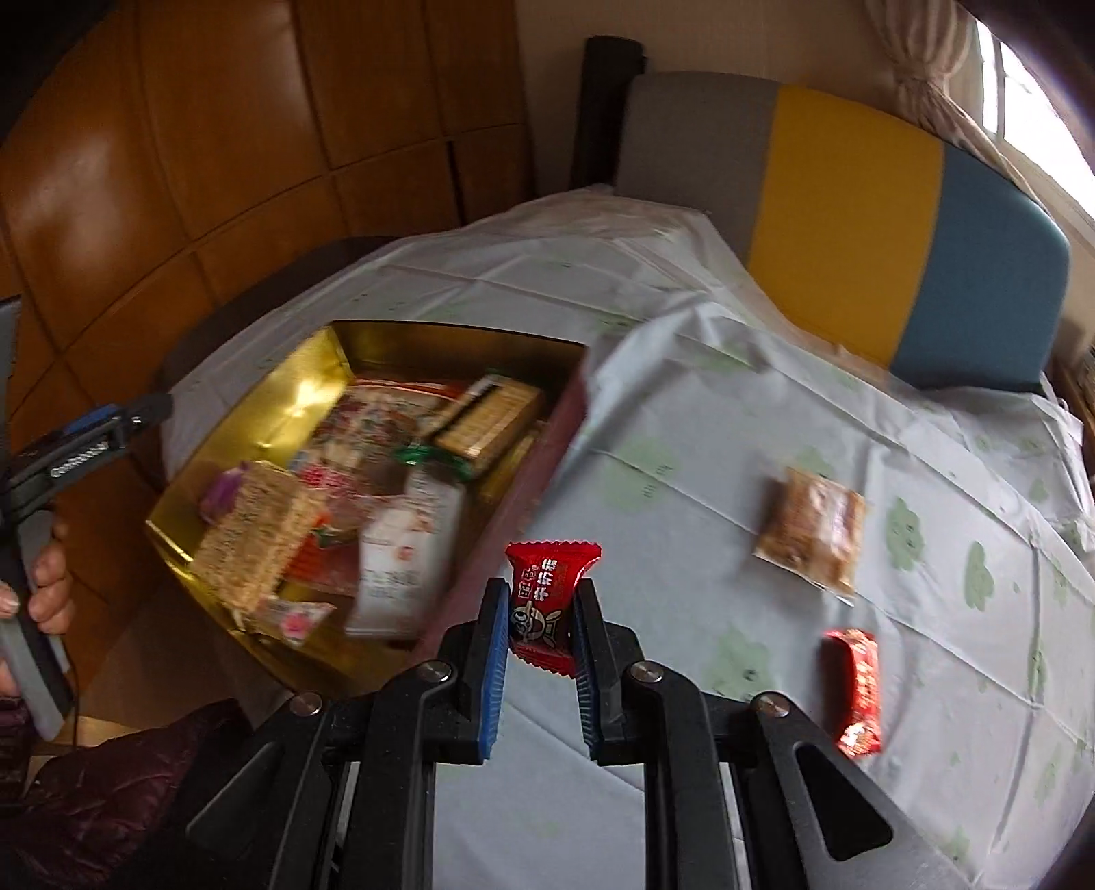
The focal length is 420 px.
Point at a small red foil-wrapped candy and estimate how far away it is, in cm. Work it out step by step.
Pixel: (548, 593)
Endpoints: (531, 664), (556, 540)
Size in pixels = √((556 - 531)² + (664 - 540)²) = 126 px
Real size ≈ 3.6 cm
Distance from the camera = focal length · real size / size in pixels = 420 · 3.6 / 126 = 12.0 cm
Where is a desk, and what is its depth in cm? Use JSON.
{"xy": [576, 808], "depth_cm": 15.6}
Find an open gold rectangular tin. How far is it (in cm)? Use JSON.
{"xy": [302, 384], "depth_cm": 36.5}
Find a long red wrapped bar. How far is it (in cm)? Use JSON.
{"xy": [856, 692], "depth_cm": 15.9}
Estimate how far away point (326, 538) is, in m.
0.256
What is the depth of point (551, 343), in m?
0.298
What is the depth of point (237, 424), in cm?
30.6
